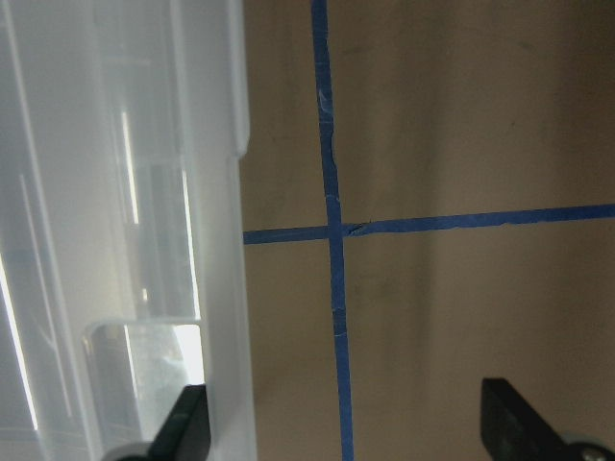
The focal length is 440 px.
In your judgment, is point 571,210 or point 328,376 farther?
point 328,376

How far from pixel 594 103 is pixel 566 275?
0.405ft

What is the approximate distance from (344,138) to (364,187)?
37mm

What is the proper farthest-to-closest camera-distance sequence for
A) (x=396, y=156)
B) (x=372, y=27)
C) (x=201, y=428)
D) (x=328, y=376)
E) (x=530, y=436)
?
(x=328, y=376)
(x=396, y=156)
(x=372, y=27)
(x=201, y=428)
(x=530, y=436)

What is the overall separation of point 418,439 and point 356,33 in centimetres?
32.1

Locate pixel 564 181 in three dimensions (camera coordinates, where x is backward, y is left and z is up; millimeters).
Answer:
(-309, -175, 32)

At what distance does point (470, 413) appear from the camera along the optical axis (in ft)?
1.198

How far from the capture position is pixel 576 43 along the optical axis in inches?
11.16

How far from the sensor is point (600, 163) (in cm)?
30.6

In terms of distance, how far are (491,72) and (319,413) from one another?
0.287 meters

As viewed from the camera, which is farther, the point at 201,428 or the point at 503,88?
the point at 503,88

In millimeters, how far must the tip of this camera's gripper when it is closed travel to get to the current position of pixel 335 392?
212

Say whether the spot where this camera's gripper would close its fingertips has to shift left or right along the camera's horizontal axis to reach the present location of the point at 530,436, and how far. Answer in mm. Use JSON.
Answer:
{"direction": "right", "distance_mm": 45}

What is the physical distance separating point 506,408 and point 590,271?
253 mm

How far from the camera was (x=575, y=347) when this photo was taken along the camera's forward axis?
347mm

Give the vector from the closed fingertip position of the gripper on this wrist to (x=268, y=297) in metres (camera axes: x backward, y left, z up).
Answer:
(-0.174, 0.044, 0.008)

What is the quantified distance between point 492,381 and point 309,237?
19.4cm

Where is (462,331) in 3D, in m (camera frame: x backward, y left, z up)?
(-0.343, -0.116, -0.081)

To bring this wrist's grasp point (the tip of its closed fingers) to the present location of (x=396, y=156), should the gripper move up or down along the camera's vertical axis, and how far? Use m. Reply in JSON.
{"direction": "up", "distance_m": 0.109}

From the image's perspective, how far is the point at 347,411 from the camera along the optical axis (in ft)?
1.194

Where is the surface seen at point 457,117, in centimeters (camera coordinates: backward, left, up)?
(-29.7, -9.7, 7.4)

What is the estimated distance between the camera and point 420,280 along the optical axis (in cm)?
33.1

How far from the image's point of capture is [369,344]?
346mm

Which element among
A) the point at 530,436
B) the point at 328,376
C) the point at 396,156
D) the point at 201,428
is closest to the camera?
the point at 530,436

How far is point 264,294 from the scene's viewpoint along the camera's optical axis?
333mm

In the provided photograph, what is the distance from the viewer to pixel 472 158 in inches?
12.00

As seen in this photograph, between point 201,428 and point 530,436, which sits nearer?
point 530,436
